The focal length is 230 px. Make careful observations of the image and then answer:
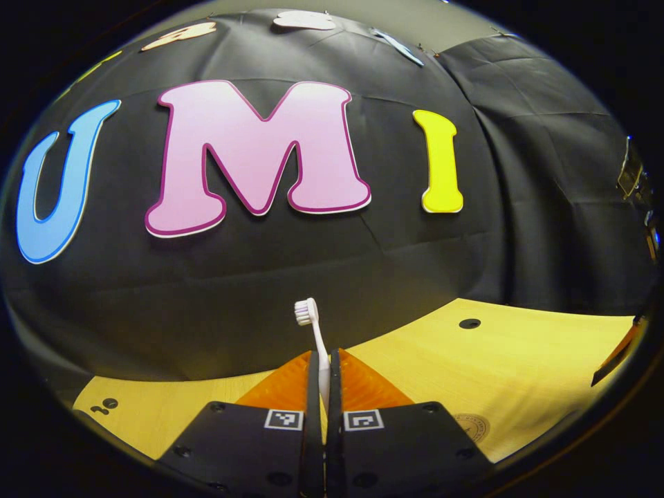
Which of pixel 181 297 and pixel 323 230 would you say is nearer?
pixel 181 297

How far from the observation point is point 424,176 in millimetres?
465

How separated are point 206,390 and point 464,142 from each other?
981mm

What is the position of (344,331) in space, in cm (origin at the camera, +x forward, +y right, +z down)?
(41.0, 2.6, 18.6)

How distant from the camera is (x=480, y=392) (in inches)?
7.80

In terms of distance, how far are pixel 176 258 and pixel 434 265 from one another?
21.03 inches

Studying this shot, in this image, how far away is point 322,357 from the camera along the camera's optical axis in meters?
0.121

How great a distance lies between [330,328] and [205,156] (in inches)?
15.67

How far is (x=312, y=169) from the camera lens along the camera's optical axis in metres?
0.344

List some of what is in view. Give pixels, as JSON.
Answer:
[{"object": "toothbrush", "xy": [314, 332]}]

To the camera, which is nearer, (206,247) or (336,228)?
(206,247)

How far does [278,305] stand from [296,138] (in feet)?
1.037

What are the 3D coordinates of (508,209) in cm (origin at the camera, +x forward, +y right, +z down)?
(60.5, 64.0, -16.5)

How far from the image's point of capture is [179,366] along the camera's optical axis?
274 mm

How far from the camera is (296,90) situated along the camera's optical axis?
30.8cm

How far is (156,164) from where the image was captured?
0.226 meters

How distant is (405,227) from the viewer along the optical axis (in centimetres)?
44.6

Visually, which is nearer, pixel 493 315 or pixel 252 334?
pixel 252 334
